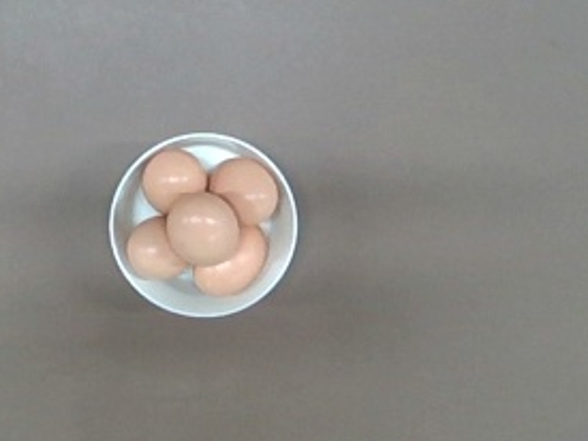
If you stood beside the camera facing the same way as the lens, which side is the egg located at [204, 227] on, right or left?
left
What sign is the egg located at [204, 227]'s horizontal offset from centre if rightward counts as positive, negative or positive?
negative
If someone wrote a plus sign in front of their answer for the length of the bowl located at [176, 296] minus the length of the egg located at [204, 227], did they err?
no
